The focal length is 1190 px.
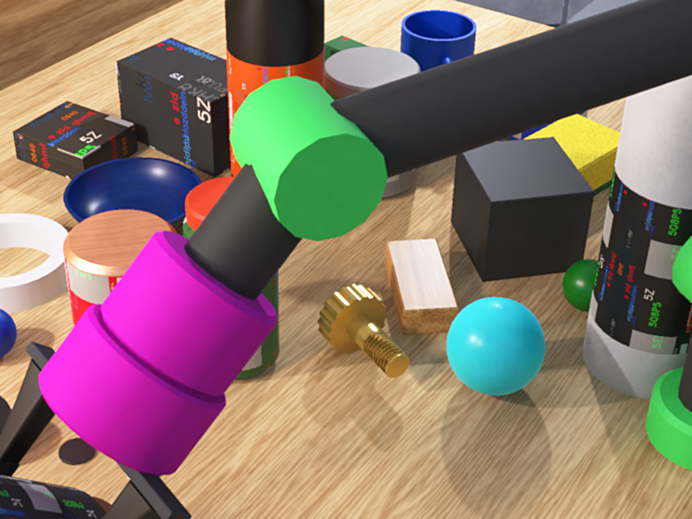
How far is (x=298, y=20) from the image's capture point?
0.87 meters

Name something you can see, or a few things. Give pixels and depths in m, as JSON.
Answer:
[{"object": "block", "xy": [419, 286], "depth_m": 0.881}, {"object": "box", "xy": [178, 103], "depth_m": 1.031}, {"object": "coin", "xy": [76, 451], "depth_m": 0.763}]

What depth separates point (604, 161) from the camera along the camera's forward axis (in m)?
1.02

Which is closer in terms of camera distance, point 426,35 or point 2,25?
point 426,35

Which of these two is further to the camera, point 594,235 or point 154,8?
point 154,8

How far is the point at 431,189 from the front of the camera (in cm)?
103.8

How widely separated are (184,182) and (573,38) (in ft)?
1.64

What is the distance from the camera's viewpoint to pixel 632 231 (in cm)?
75.8

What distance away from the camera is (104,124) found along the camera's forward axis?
106.1 cm

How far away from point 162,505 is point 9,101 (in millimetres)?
707

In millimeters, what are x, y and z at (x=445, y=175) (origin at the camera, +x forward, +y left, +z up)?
(1058, -89, 75)

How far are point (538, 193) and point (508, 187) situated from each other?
23 millimetres

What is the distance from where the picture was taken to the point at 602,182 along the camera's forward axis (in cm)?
103.2

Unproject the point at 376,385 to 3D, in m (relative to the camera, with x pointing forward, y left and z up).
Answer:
(0.825, -0.021, -0.087)

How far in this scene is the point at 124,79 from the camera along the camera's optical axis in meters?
1.06

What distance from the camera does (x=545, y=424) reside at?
79.6 cm

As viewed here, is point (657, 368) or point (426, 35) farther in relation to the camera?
point (426, 35)

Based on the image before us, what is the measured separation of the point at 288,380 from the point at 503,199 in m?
0.21
